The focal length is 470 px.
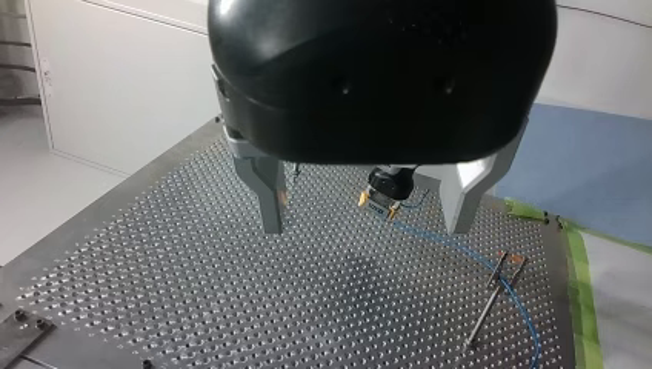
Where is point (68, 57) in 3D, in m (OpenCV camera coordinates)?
(-0.964, -0.519, 1.719)

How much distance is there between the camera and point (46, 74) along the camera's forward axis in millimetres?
1793

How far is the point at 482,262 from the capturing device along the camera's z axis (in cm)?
83.7

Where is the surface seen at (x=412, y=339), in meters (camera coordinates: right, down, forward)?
(0.115, 0.197, 0.658)

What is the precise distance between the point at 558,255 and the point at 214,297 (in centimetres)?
65.0

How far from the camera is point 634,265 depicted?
933 mm

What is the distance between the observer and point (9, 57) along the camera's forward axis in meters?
2.065

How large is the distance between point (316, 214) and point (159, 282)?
31.0 cm

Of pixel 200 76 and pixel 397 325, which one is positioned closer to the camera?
pixel 397 325

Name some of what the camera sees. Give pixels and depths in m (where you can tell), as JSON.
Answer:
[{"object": "clip", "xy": [515, 259]}, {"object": "thin post", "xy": [486, 308], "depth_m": 0.633}]

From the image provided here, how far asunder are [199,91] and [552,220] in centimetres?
120.4

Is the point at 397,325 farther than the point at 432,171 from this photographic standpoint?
No

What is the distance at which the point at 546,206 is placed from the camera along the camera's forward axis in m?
1.084

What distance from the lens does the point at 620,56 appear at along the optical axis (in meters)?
1.256

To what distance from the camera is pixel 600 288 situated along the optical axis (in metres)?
0.843

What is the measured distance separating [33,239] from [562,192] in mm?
1649

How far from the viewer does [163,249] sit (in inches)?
28.03

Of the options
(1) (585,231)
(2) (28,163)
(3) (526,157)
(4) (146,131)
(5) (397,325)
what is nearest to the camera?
(5) (397,325)
